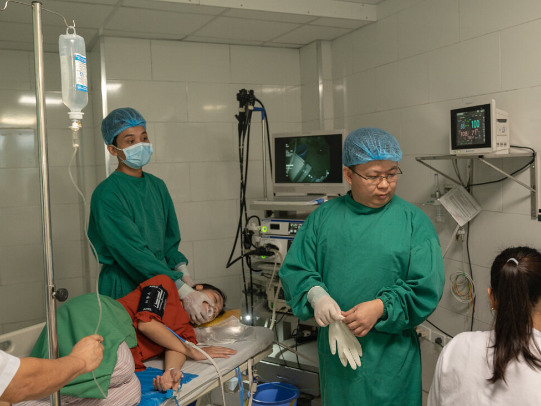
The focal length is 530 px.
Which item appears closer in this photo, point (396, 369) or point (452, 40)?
point (396, 369)

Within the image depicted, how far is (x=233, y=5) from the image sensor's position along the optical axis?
3139 mm

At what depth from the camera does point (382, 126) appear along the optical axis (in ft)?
11.4

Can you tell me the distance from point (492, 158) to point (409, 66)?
0.90 metres

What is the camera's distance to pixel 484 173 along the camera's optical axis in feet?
8.68

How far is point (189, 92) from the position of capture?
4015 mm

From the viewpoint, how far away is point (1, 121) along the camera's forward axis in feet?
13.0

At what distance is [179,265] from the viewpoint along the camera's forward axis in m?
2.86

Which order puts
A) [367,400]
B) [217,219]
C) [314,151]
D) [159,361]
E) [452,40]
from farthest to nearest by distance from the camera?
[217,219] → [314,151] → [452,40] → [159,361] → [367,400]

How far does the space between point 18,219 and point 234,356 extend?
2.49 meters

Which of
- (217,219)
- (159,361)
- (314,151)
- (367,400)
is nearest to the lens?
(367,400)

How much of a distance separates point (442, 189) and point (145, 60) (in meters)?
2.30

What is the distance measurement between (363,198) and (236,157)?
2.34 metres

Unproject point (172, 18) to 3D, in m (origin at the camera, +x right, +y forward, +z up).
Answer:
(-0.61, 3.37, 1.16)

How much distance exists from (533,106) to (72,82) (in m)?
1.97

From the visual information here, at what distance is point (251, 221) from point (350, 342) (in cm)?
225

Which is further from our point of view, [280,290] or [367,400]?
[280,290]

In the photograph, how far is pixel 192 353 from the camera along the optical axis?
2222 millimetres

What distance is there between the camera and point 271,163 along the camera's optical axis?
375cm

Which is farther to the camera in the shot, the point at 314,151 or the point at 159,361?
the point at 314,151

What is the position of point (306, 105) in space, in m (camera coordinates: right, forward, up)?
(0.30, 4.26, 0.79)

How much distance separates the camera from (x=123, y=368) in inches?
73.3

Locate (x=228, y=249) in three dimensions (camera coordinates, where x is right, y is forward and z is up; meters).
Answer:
(-0.32, 4.20, -0.37)
